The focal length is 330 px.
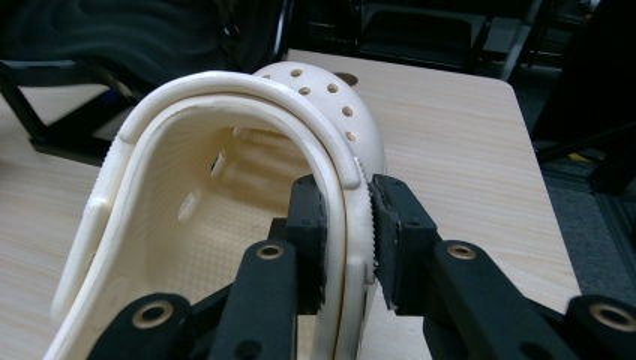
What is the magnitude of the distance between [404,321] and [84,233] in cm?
20.4

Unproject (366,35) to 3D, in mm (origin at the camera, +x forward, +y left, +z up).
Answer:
(1196, -185, 537)

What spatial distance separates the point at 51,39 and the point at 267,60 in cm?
20.1

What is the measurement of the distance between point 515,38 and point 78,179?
1766 mm

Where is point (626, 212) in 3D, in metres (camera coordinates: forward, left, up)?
(1.170, -1.120, -0.114)

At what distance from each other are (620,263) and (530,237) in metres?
1.083

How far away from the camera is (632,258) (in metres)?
1.031

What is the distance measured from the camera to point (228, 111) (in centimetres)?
10.7

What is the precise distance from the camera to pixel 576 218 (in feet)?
3.769

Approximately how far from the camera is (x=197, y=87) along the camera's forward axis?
104mm

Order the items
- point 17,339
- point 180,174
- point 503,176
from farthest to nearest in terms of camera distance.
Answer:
point 503,176, point 17,339, point 180,174

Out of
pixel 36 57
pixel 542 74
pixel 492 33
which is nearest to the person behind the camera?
pixel 36 57

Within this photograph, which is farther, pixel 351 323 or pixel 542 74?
pixel 542 74

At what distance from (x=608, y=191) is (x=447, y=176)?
1.312m

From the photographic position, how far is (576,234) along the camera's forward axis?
3.597ft

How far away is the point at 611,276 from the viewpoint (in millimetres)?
986

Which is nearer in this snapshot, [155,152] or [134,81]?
[155,152]

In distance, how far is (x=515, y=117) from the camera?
424mm

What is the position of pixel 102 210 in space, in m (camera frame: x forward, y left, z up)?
(0.098, 0.065, -0.009)

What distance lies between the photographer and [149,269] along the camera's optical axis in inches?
5.22

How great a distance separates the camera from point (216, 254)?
16.9 centimetres

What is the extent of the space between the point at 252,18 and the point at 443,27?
122.6 cm

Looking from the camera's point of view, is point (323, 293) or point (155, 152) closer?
point (323, 293)
